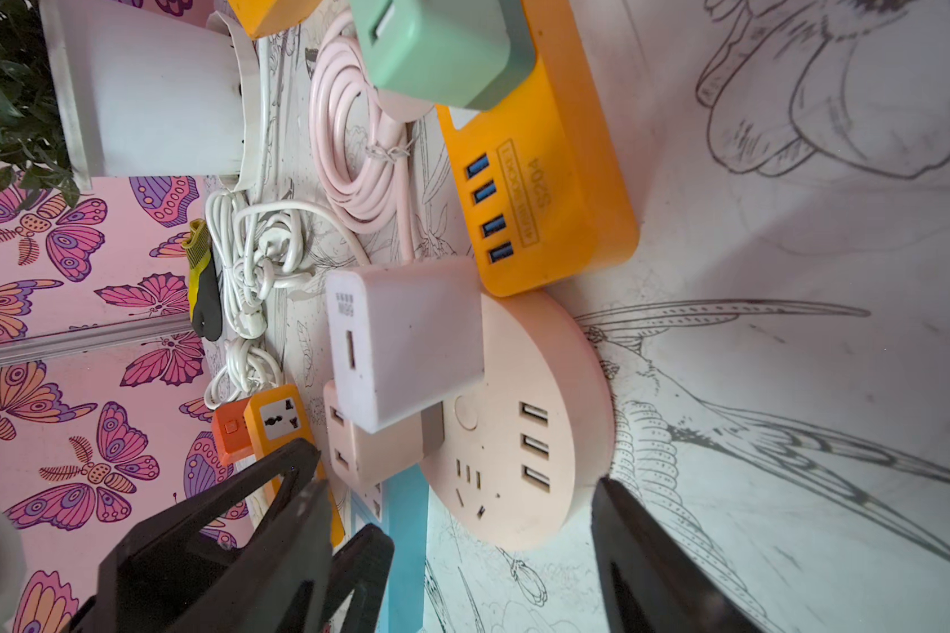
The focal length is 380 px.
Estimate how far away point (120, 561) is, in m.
0.150
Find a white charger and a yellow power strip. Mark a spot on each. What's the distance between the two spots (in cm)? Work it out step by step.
White charger: at (404, 312), depth ≈ 12.6 cm
Yellow power strip: at (544, 197), depth ≈ 12.3 cm
Gap across the image ≈ 5.7 cm
Depth gap = 12.6 - 12.3 = 0.3 cm
Straight-line distance = √(gap across the image² + depth gap²) = √(5.7² + 0.3²) = 5.7 cm
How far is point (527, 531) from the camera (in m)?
0.152
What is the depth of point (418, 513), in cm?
25.2
